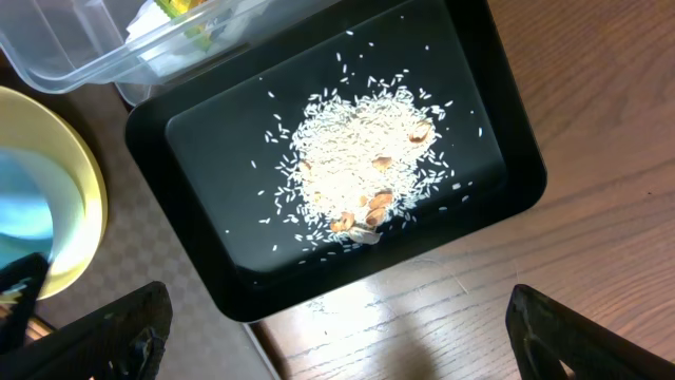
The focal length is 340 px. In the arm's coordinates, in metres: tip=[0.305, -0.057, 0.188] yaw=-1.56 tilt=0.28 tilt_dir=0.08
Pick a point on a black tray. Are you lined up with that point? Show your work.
Black tray: pixel (195, 130)
Going straight down, the gripper lands at: (340, 195)
Offset right in the image ≈ -0.120 m
Offset up in the image ≈ 0.053 m
Image right, in the arm's axes = (cos(yaw), sin(yaw)) = (cos(-1.56), sin(-1.56)) = (0.011, -1.000)
Image up, in the arm's axes = (-sin(yaw), cos(yaw)) = (1.000, 0.011)
Move = offset right × image right + offset up × image up = -0.120 × (0.011, -1.000) + 0.053 × (1.000, 0.011) = (0.052, 0.121) m
New position = tip + move = (0.305, -0.057) + (0.052, 0.121) = (0.357, 0.064) m
Length of the move = √(0.052² + 0.121²) = 0.132 m
Lined up (within 0.02 m)? 0.132 ≥ 0.02, so no
